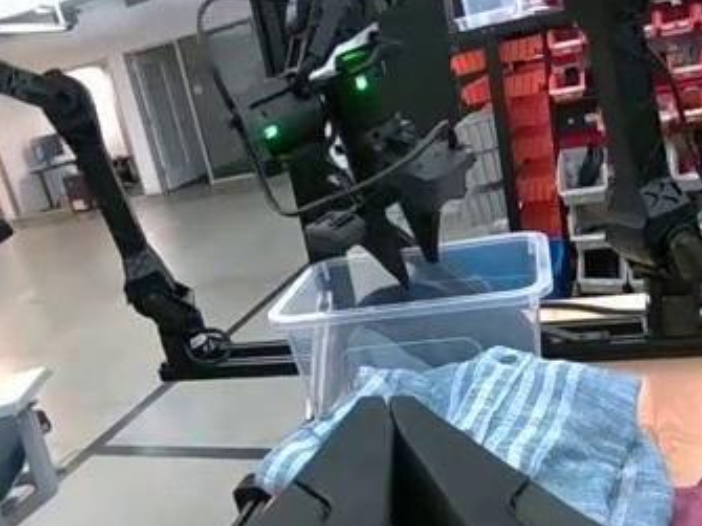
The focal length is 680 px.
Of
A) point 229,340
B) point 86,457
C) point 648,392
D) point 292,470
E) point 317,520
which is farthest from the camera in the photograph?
point 86,457

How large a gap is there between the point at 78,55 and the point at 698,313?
18.389 ft

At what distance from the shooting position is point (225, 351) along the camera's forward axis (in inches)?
35.85

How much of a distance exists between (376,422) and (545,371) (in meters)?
0.473

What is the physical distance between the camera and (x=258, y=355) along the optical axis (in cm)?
90.8

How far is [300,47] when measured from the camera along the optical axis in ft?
1.888

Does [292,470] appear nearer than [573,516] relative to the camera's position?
No

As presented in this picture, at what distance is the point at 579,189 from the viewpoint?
2.305 meters

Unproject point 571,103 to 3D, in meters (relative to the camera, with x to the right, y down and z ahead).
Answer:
(0.761, -0.549, 2.428)

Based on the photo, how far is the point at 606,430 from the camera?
50.1cm

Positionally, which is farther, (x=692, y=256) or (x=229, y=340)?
(x=229, y=340)

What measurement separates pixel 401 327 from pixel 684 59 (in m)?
1.970

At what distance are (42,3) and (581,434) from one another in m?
5.782

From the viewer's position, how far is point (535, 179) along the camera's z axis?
2.658m

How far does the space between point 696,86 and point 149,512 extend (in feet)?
7.128

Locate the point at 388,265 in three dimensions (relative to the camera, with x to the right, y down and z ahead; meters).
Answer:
(0.036, 0.003, 0.678)

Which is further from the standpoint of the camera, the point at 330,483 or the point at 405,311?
the point at 405,311

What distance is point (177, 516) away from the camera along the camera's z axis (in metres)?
2.030

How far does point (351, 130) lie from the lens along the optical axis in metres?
0.588

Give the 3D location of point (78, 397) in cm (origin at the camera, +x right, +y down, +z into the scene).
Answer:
(-130.5, 64.2, 312.9)

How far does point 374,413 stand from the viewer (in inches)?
3.71

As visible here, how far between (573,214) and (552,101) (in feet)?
1.378

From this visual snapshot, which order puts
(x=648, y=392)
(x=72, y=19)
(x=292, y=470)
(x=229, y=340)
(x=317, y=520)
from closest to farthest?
(x=317, y=520), (x=292, y=470), (x=648, y=392), (x=229, y=340), (x=72, y=19)
